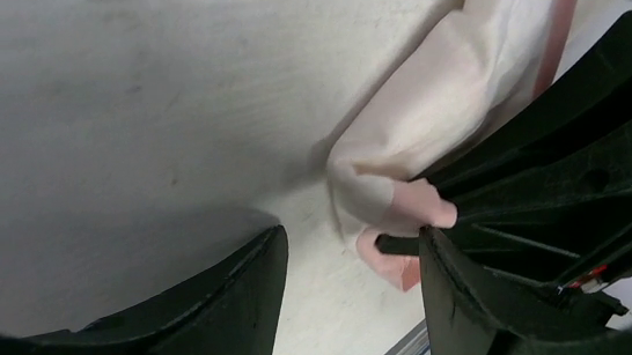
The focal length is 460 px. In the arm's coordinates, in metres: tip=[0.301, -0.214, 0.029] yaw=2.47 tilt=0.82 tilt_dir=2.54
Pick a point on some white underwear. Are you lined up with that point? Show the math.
White underwear: at (486, 63)
Spot straight below the gripper: (314, 203)
Gap right in the image: about 0.059 m
Gap up in the image: about 0.038 m
Image right, in the arm's axes = (cos(yaw), sin(yaw)) = (cos(2.47), sin(2.47)) = (-0.783, 0.622)
Image up, in the arm's axes = (-sin(yaw), cos(yaw)) = (-0.622, -0.783)
Move = gap right * image right + gap up * image up = 0.059 * (-0.783, 0.622) + 0.038 * (-0.622, -0.783) = (-0.070, 0.007) m
Target = tip + move = (0.301, -0.214) + (-0.070, 0.007) = (0.231, -0.207) m
Distance to move = sqrt((-0.070)^2 + 0.007^2) = 0.070 m
Lined up (within 0.02 m)? 0.070 >= 0.02, so no
